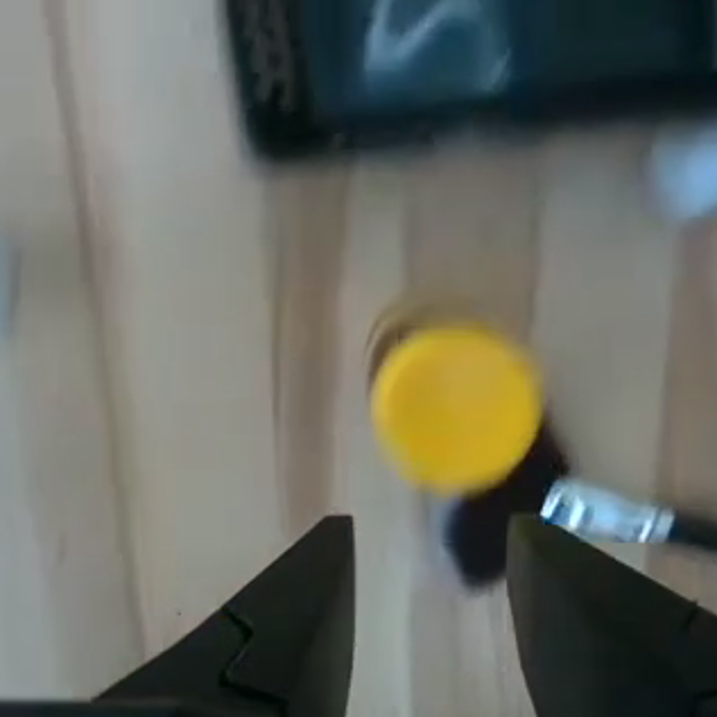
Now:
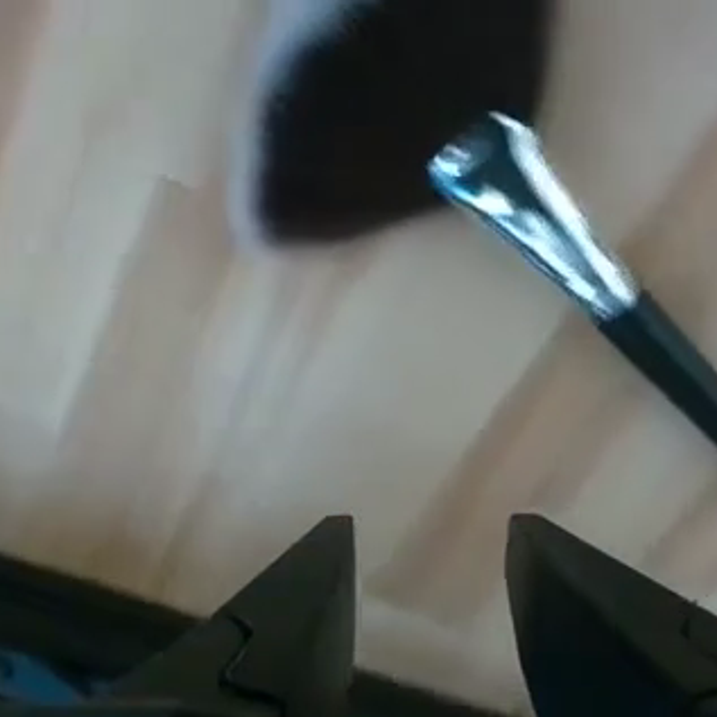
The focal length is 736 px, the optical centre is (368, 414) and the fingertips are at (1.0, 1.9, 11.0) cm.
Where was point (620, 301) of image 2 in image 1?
[664, 529]
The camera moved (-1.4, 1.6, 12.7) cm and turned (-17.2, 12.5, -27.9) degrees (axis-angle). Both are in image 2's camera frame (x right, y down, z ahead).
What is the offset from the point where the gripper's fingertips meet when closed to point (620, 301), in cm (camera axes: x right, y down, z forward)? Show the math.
In image 1: (664, 529)
Lens distortion: small
Corrected for the turn = (664, 529) rotated by (17.2, -12.5, 27.9) degrees = (461, 393)
Shift in x = 461 - 620 = -159 px
Pixels from centre = 461 - 368 = 93 px
Depth = (focal length * move right - pixels from centre * move ahead) / shift = (736 * (-1.4) - 93 * 12.7) / (-159) = (-1030.4 - 1181.1) / (-159) = -2211.5 / (-159) = 13.9 cm
Right of the camera = (x - centre x) * depth / focal length = (620 - 368) * 13.9 / 736 = 4.8 cm
Down from the camera = (y - centre y) * depth / focal length = (301 - 414) * 13.9 / 736 = -2.1 cm
Offset = (right, down, depth) - fingertips = (4.8, -2.1, 13.9) - (1.0, 1.9, 11.0) = (3.8, -4.0, 2.9) cm
Between the fingers? no
